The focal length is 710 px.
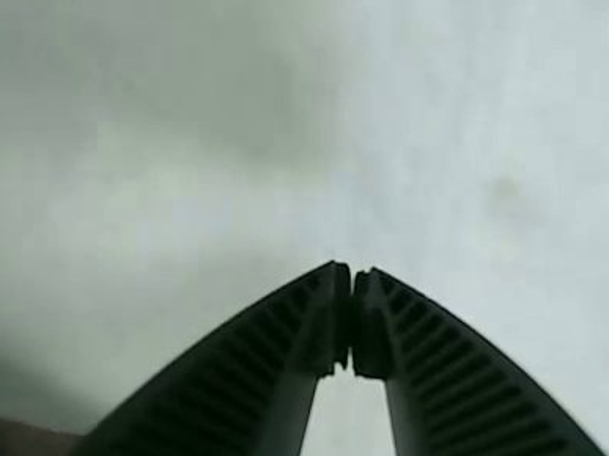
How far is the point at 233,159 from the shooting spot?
0.15 m

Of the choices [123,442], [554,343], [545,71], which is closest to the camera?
[123,442]

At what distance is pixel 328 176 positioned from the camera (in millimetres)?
148

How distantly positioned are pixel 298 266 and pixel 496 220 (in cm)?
4.4

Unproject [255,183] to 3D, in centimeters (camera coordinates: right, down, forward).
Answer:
(-1.0, -0.9, 15.0)

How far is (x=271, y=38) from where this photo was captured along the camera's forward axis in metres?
0.14

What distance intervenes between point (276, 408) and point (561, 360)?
3.66 inches

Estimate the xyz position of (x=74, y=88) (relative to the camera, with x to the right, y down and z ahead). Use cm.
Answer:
(-4.5, -2.7, 14.3)

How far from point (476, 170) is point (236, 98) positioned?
0.05m

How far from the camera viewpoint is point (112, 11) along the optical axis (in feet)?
0.45

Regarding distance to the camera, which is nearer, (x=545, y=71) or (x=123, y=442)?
(x=123, y=442)

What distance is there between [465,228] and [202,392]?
0.243 ft

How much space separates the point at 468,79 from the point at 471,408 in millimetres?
68

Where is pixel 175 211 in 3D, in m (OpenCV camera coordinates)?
(-0.027, -0.004, 0.154)

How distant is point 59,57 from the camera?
0.462 ft

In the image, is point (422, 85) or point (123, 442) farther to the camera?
point (422, 85)

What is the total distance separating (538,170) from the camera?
0.469ft

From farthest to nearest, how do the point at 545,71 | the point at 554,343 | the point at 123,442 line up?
1. the point at 554,343
2. the point at 545,71
3. the point at 123,442

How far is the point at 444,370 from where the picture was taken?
100 mm

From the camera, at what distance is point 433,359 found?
102 mm

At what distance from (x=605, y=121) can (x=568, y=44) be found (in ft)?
0.06

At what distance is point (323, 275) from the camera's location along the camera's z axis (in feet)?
0.42

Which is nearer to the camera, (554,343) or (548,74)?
(548,74)
